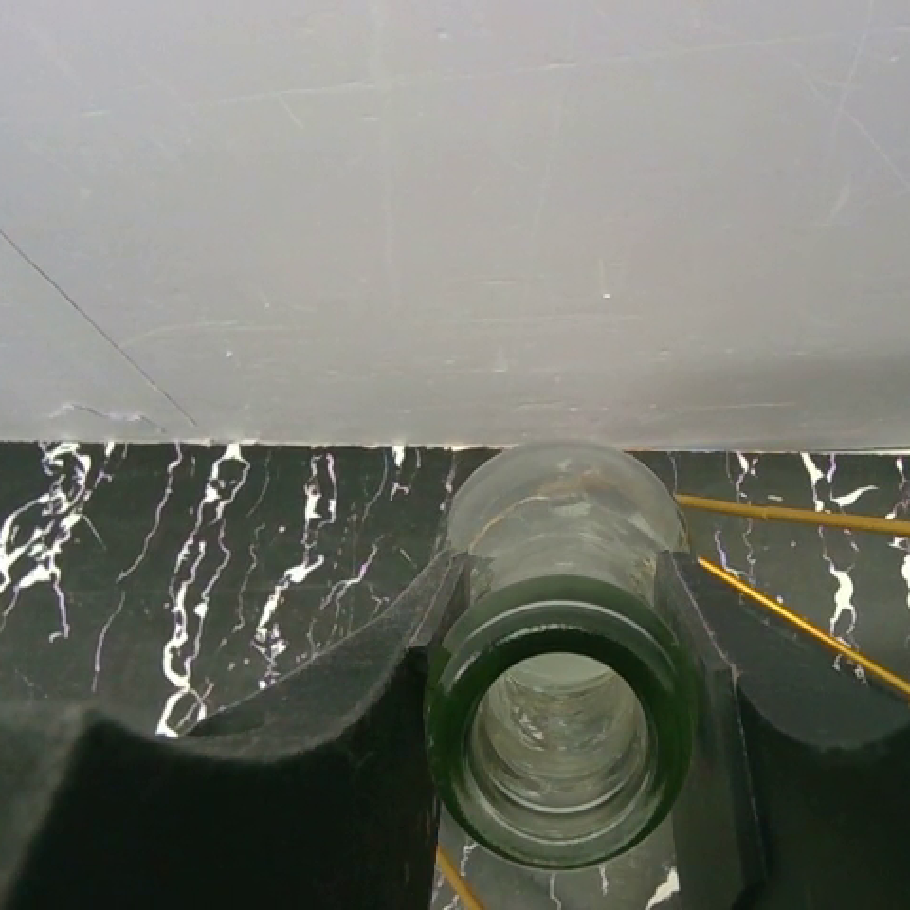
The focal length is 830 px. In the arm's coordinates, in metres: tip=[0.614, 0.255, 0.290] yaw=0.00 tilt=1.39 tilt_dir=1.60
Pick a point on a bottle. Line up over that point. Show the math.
Bottle: at (558, 709)
Spot straight below the gripper: (654, 779)
Error right in the picture ~ 0.006 m, ignoring height (the point only appears left of the landing spot because of the viewpoint)
Error up in the picture ~ -0.030 m, ignoring height (the point only appears above the landing spot because of the viewpoint)
Picture right, in the arm's axes = (cos(yaw), sin(yaw)) = (cos(0.00), sin(0.00)) = (1.000, 0.000)
Picture up, in the arm's axes = (-sin(yaw), cos(yaw)) = (0.000, 1.000)
Move = error right * picture right + error up * picture up = 0.006 * (1.000, 0.000) + (-0.030) * (0.000, 1.000) = (0.006, -0.030) m
Target = tip + move = (0.614, 0.255) + (0.006, -0.030) = (0.620, 0.225) m
Distance to move = sqrt(0.006**2 + (-0.030)**2) = 0.031 m
Lined up before moving (within 0.02 m)? 0.031 >= 0.02, so no
